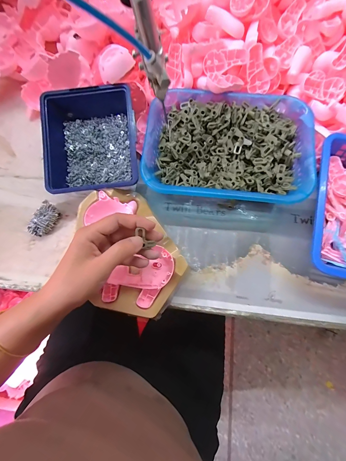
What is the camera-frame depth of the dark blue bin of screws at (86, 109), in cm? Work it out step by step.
Edges: (90, 86), (90, 189)
Real size across the line of sight ≈ 16.9 cm
Apparent size = 189 − 86 = 103 px
Focal length ≈ 220 px
Depth = focal length × real size / apparent size = 220 × 16.9 / 103 = 36.1 cm
